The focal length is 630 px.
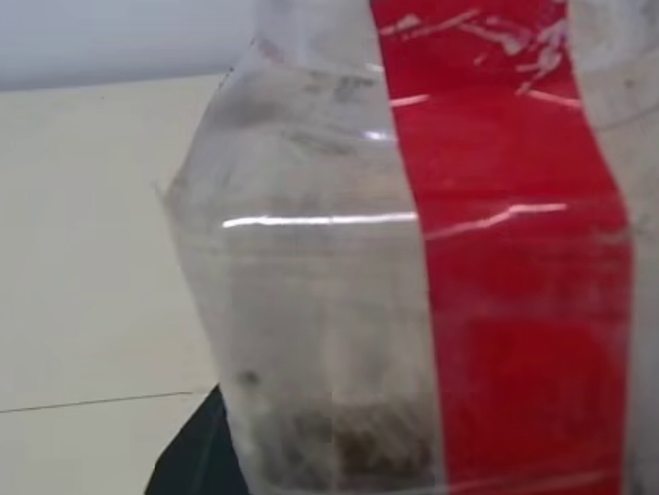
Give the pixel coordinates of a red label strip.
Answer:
(517, 296)

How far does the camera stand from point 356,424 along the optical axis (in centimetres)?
7.5

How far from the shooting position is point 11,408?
217 mm

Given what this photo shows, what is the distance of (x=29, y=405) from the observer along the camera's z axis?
21.7 centimetres

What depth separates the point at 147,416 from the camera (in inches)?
8.01

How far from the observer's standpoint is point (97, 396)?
216 mm

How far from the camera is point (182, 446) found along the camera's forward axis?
77mm
